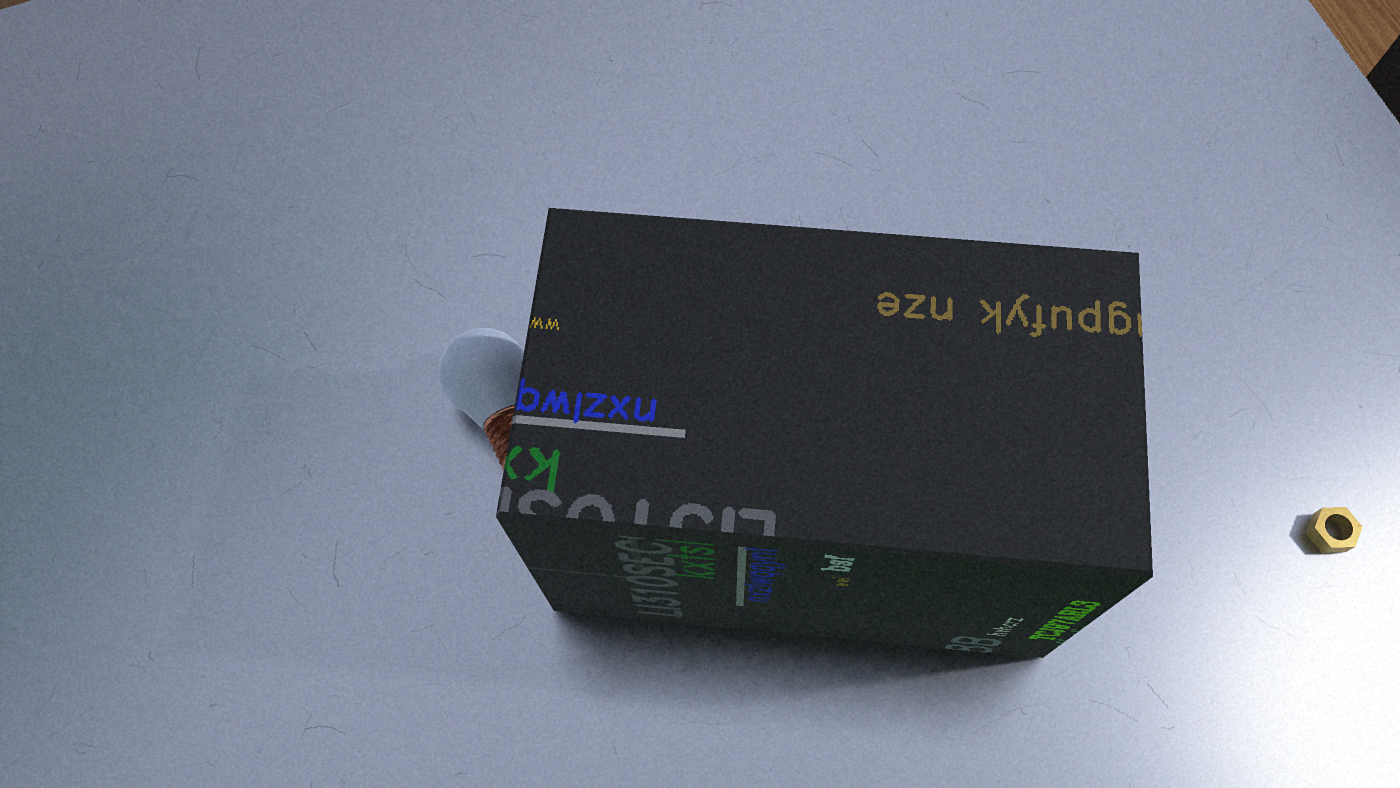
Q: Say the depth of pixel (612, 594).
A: 10.1in
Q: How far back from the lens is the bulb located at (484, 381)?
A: 11.1in
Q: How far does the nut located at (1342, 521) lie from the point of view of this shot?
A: 11.1in
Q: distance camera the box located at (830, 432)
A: 8.4in
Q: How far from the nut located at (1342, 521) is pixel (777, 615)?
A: 5.4in
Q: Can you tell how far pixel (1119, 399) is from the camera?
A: 8.4in
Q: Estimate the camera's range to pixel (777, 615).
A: 10.2in
